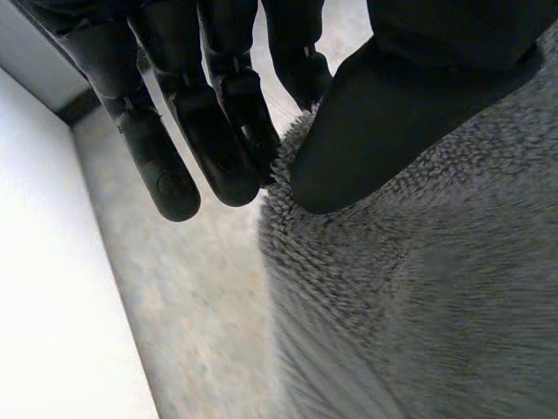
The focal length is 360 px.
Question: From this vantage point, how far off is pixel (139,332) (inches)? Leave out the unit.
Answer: 28.9

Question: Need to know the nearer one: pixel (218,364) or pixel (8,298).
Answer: pixel (8,298)

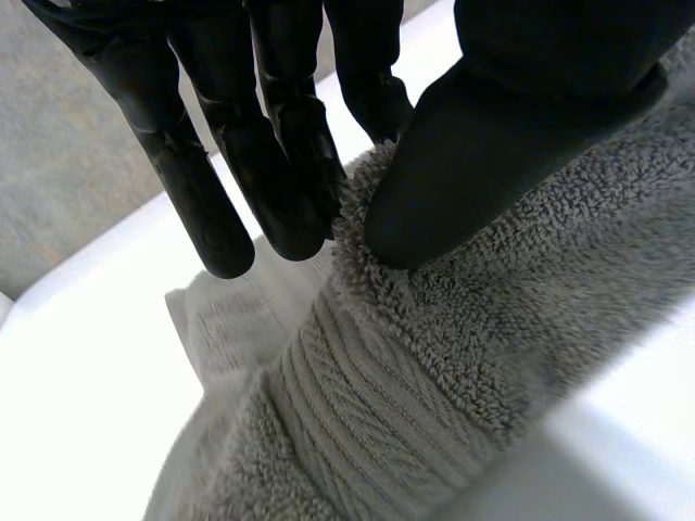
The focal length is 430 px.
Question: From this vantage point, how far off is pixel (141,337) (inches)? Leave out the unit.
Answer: 14.2

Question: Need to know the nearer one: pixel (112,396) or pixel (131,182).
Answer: pixel (112,396)

